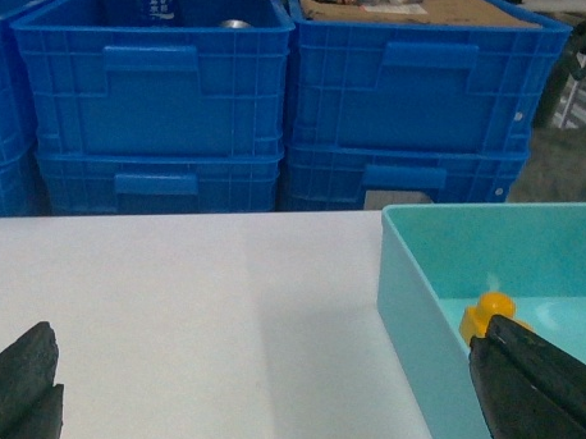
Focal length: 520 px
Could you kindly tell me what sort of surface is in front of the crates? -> A plain, whitish tabletop
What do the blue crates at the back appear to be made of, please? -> Plastic
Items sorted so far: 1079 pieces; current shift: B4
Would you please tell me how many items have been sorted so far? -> So far, 1079 pieces have been sorted.
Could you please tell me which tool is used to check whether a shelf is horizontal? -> A spirit level
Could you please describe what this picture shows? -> A robot gripper's two dark fingertips are over a pale surface, with a teal bin holding a yellow-orange object on the right and stacked blue crates behind.
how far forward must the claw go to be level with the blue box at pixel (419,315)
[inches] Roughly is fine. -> 8 inches.
